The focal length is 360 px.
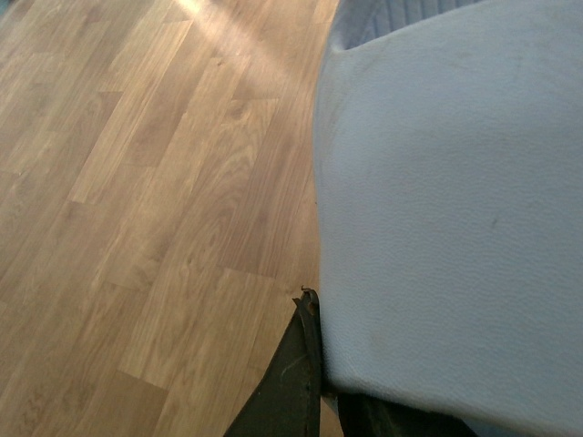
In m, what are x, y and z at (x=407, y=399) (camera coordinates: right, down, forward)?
(0.019, 0.029, 0.060)

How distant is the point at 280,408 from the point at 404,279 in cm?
3.1

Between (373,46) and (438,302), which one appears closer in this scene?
(438,302)

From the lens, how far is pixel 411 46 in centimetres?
7.6

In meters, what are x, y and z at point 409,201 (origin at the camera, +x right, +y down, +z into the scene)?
(0.021, -0.004, 0.066)

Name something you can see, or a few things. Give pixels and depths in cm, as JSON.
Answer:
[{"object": "held slide", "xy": [455, 200], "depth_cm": 6.2}]

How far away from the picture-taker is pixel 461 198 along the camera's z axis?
0.204 feet

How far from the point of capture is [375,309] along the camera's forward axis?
6.8cm

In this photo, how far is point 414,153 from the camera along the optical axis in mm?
67

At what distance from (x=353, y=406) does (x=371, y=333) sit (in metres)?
0.01

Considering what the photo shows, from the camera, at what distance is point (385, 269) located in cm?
6.7

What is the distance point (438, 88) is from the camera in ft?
0.23

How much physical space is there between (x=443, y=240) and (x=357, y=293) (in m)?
0.02

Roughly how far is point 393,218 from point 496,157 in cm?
2.0

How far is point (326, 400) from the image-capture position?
81 mm

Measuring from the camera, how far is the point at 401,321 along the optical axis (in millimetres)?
64

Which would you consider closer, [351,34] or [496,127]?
[496,127]
